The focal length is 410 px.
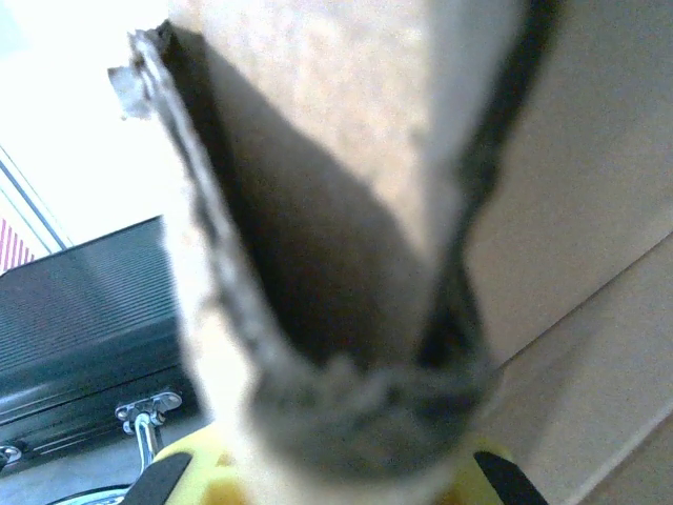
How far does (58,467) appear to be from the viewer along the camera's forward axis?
0.782 ft

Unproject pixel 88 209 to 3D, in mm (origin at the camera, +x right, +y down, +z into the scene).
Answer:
(-361, -66, 611)

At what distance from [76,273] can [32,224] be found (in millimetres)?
405

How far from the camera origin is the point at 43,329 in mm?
250

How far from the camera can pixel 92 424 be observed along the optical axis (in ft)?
0.739

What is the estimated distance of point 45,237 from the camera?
639 millimetres

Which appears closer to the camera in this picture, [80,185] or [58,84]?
[58,84]

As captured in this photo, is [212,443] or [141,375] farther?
[141,375]

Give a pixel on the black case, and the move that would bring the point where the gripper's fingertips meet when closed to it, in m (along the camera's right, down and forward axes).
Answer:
(85,317), offset (-0.148, 0.003, 0.154)

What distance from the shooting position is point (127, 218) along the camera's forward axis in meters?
0.602

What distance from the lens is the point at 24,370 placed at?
0.220 meters

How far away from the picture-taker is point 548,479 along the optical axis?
5.85 inches

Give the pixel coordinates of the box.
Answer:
(317,189)

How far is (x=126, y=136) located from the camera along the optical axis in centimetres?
52.7

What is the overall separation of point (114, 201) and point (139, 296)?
0.409m

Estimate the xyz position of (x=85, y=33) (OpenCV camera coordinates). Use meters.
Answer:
(-0.279, -0.251, 0.465)

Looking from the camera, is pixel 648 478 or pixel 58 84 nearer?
pixel 648 478

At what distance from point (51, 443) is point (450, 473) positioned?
0.255 meters

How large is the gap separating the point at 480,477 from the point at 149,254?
0.288 meters
